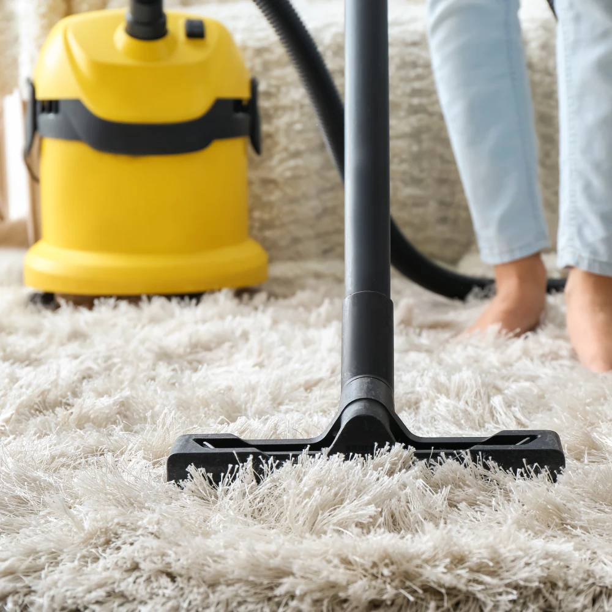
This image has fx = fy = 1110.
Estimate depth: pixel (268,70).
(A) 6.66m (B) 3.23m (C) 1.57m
C
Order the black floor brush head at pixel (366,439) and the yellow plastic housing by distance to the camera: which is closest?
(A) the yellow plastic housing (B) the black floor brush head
B
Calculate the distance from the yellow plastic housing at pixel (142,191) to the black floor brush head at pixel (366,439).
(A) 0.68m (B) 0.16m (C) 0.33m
A
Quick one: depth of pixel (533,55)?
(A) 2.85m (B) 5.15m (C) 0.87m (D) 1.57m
D
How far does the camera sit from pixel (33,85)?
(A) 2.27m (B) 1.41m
B
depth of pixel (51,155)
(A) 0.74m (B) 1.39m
B
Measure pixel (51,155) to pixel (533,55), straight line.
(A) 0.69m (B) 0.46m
A
